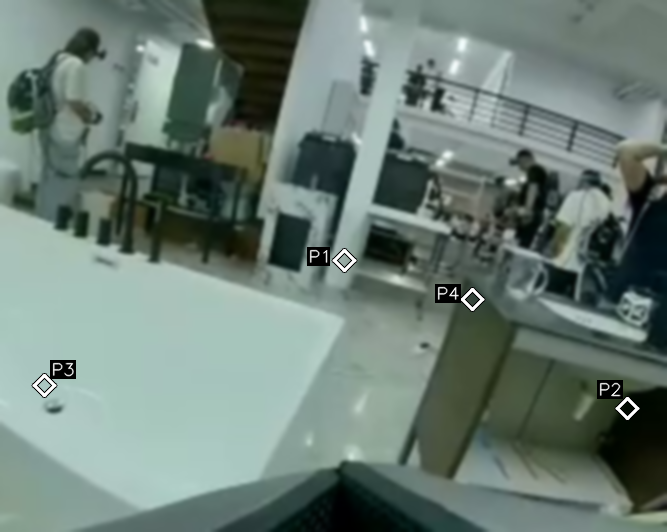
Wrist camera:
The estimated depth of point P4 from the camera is 101.5 cm.
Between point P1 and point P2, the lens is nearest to point P2.
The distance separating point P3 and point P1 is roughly 257.3 cm.
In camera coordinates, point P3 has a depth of 103.8 cm.
